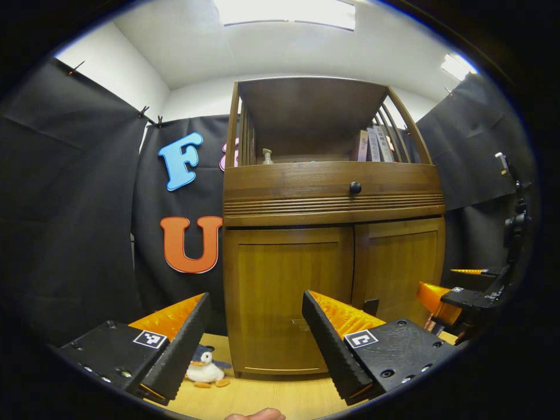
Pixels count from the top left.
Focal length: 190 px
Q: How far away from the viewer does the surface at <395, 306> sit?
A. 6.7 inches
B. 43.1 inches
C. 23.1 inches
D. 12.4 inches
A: D
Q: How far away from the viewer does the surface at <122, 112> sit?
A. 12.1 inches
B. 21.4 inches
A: B
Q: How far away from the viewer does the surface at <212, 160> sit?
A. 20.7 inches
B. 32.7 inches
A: B
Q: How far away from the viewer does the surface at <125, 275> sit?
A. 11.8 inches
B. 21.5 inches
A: B
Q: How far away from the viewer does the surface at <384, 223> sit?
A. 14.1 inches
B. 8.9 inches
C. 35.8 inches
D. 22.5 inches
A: A
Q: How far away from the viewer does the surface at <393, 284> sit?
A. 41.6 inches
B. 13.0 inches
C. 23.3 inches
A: B
